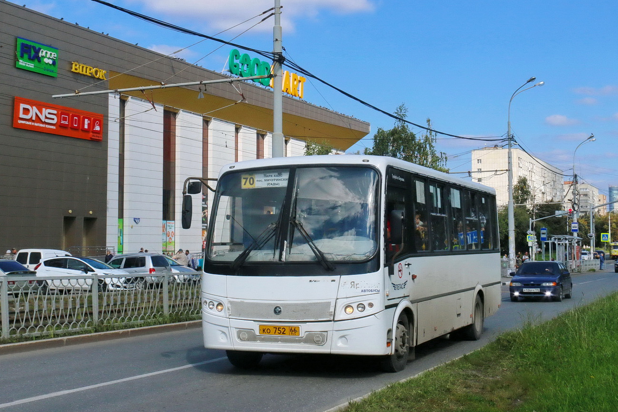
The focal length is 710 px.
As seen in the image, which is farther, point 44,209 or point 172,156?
point 172,156

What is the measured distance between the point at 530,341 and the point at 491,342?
855 mm

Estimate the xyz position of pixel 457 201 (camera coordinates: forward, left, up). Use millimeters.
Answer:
(12316, -2591, 79)

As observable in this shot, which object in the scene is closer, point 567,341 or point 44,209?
point 567,341

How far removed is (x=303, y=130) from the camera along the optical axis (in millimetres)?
64437

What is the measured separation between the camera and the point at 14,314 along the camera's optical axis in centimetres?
1261

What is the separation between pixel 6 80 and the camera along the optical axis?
125 ft

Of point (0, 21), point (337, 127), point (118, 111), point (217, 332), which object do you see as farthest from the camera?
point (337, 127)

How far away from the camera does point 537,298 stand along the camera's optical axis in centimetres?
2669

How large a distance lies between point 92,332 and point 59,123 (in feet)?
97.2

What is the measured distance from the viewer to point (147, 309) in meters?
15.6

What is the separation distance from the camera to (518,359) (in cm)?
938

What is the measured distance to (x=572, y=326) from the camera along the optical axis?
11.0m

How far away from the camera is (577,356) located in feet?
29.4

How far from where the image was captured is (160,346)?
12.7 m

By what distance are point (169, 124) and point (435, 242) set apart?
41088 mm

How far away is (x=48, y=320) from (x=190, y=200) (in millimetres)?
5136

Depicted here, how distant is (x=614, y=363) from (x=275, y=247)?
4275mm

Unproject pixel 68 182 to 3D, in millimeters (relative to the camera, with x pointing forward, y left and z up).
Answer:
(41862, 14052, 1369)

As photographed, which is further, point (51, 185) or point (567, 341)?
point (51, 185)

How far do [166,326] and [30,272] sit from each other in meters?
14.0

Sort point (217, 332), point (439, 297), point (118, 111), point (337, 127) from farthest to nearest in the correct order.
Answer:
point (337, 127), point (118, 111), point (439, 297), point (217, 332)

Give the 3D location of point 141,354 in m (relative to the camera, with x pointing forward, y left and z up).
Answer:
(11.50, 2.70, -2.39)
